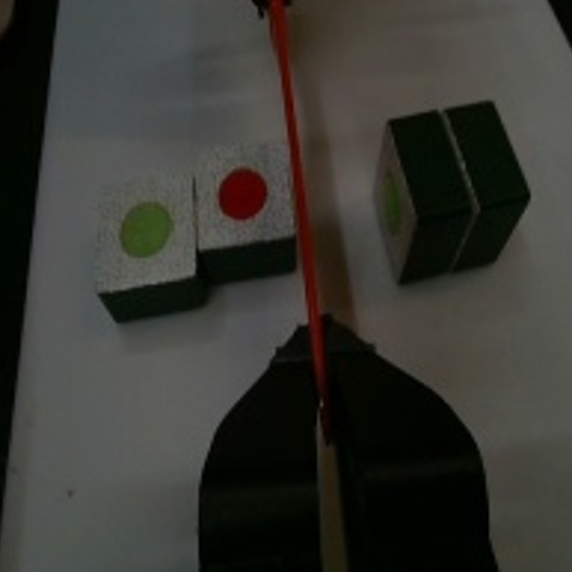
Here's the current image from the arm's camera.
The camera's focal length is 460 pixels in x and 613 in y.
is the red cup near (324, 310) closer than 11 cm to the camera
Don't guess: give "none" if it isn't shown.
none
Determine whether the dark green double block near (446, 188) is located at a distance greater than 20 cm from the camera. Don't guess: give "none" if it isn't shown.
No.
